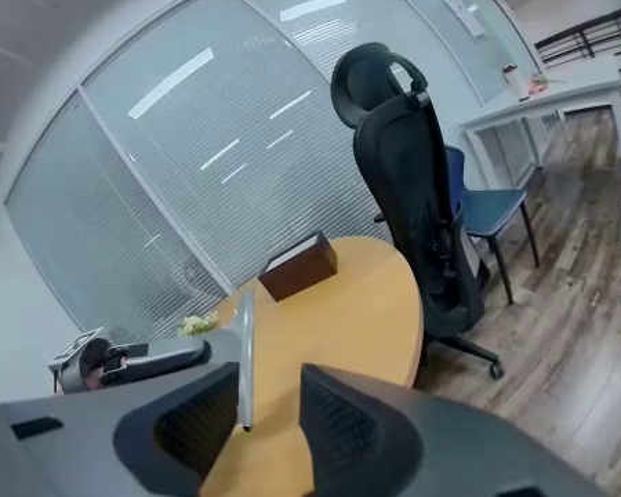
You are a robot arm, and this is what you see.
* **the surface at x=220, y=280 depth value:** 1.029 m
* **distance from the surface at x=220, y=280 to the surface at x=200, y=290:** 0.134 m
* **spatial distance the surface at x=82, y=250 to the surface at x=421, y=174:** 1.696 m
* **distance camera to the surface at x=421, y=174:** 0.559 m
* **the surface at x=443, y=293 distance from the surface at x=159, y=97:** 1.515 m
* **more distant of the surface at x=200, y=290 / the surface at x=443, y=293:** The surface at x=200, y=290
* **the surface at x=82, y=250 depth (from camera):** 0.798 m
